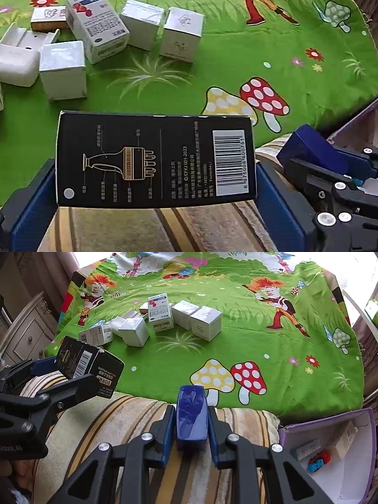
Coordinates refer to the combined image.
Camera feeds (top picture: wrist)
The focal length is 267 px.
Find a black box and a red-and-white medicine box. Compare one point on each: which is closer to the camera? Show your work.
Black box: at (157, 161), depth: about 10.0 cm
Red-and-white medicine box: at (97, 24), depth: about 25.4 cm
Comparison: 10.0 < 25.4
Closer: black box
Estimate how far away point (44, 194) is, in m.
0.09
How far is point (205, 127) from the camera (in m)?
0.11
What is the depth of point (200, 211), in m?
0.15
